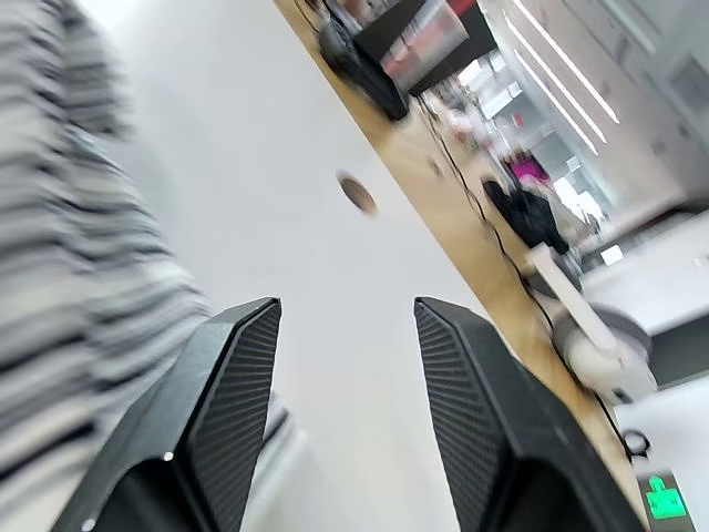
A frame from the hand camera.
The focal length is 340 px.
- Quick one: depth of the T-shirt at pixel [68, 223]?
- Roughly 0.112 meters.
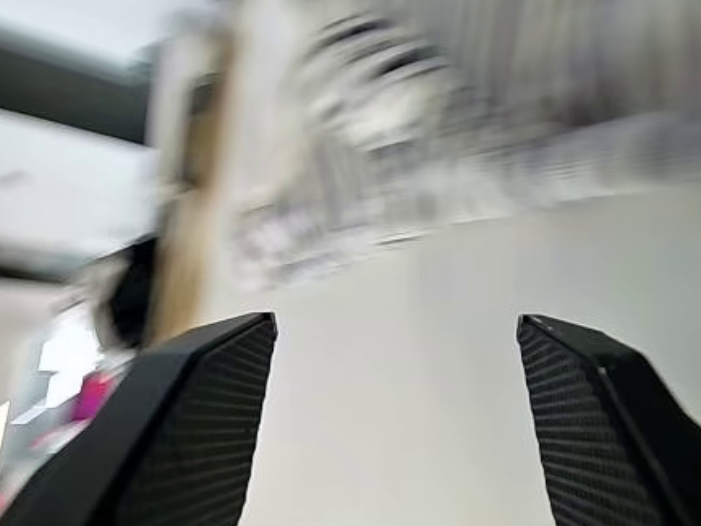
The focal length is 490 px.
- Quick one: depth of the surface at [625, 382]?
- Roughly 0.061 meters.
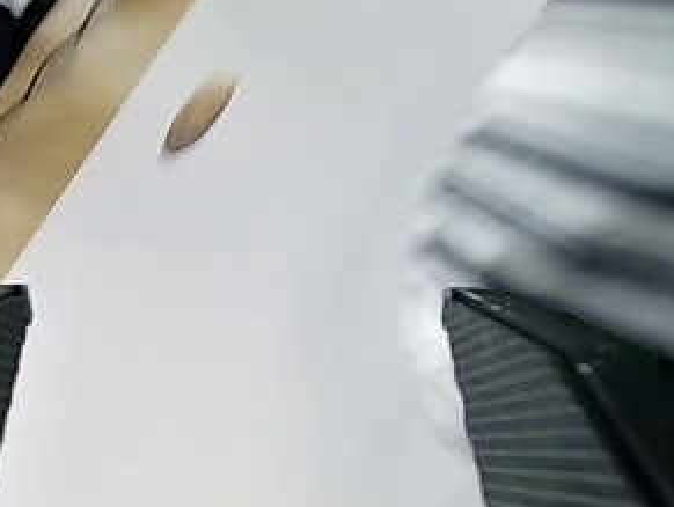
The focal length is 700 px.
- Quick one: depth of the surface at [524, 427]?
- Roughly 0.081 meters.
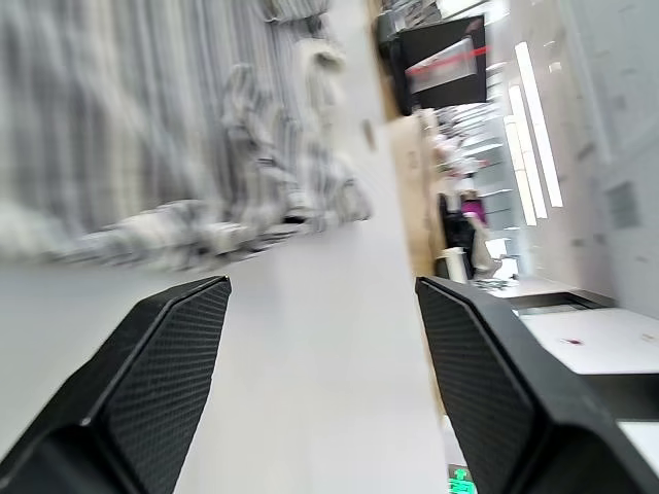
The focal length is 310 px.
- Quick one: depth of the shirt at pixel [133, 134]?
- Roughly 0.129 meters.
